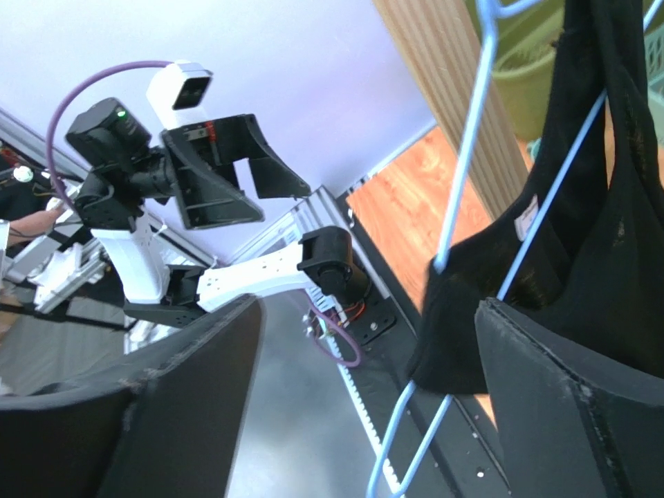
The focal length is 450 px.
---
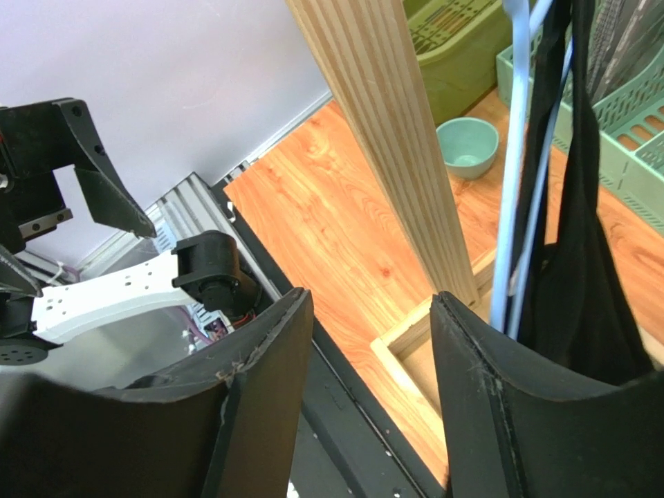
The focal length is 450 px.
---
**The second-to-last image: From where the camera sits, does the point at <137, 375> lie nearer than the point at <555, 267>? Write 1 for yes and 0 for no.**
1

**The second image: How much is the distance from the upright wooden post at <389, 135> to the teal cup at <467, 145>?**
Around 42.0 cm.

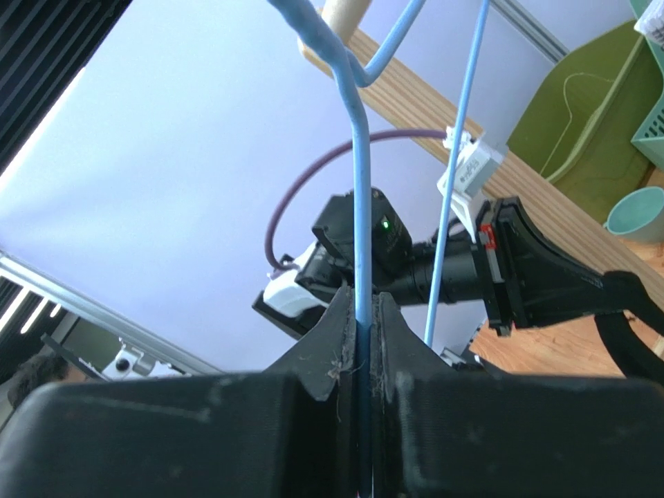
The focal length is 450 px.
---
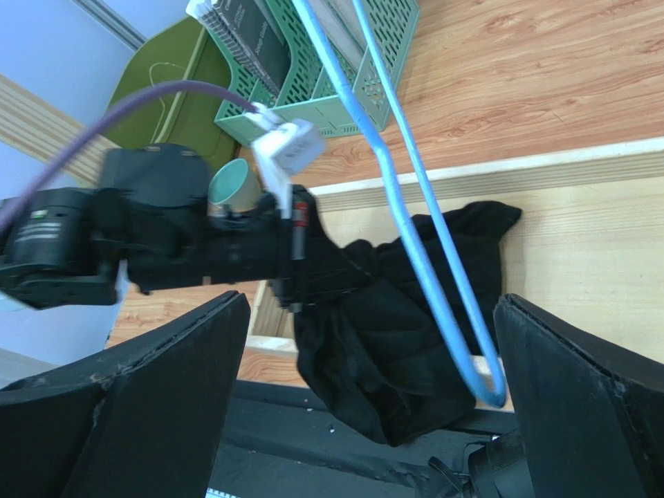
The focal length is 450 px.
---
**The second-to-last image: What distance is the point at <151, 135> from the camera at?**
Roughly 86.7 cm.

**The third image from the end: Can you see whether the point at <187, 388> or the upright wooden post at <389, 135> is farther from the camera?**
It's the upright wooden post at <389, 135>.

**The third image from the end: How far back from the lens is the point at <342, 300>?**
The point at <342, 300> sits about 63.4 cm away.

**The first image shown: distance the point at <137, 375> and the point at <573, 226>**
Around 27.1 cm, point to point.

